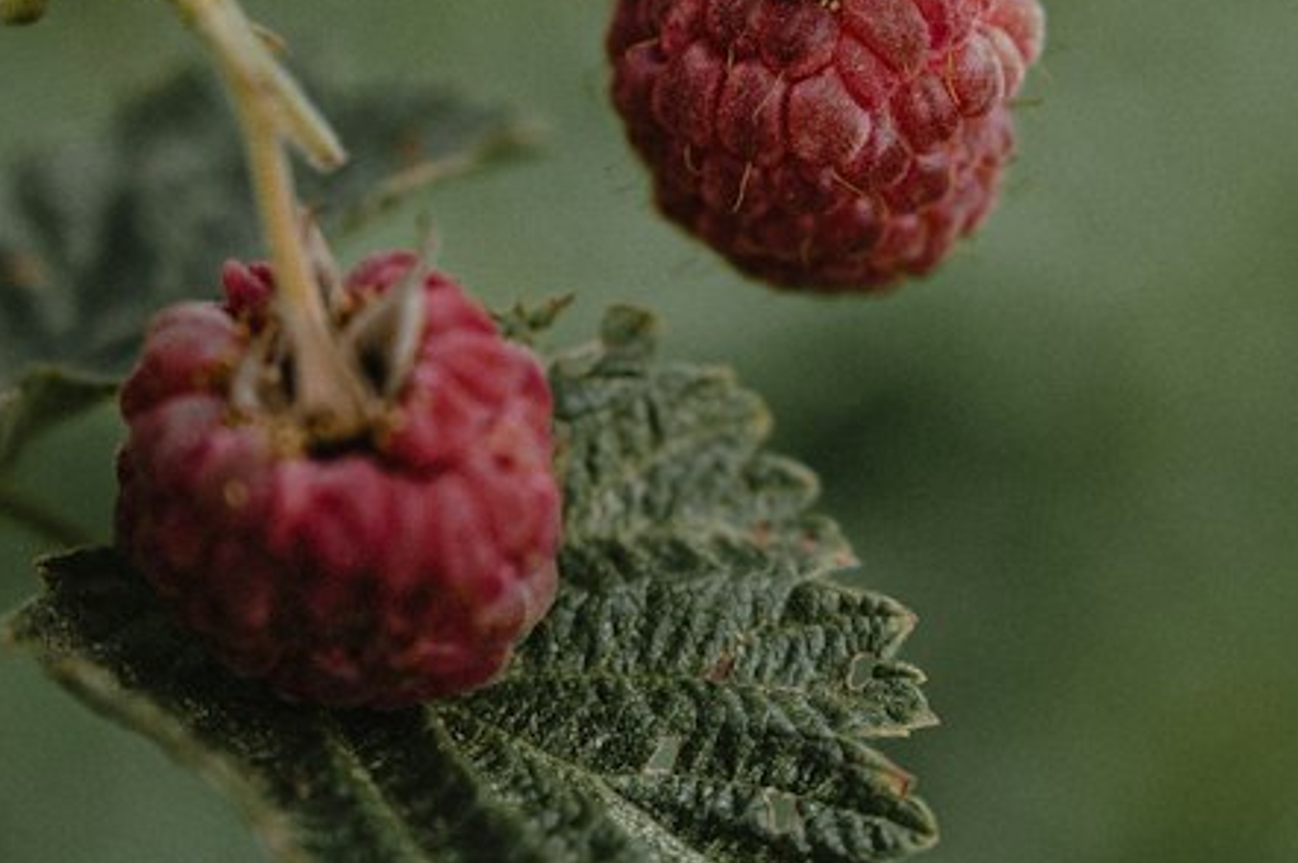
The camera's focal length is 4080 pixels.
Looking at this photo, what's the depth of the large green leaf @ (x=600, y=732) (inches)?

~6.5in

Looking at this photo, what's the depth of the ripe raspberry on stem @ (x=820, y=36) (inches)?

~6.9in

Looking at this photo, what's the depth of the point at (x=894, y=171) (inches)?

~7.0in

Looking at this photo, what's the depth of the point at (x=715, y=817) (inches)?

~6.4in

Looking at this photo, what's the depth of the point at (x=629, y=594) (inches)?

~6.7in

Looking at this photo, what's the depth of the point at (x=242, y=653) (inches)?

~6.3in

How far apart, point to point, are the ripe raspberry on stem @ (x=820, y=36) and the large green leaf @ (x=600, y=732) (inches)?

~1.3in

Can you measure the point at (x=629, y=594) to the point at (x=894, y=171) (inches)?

~0.9in

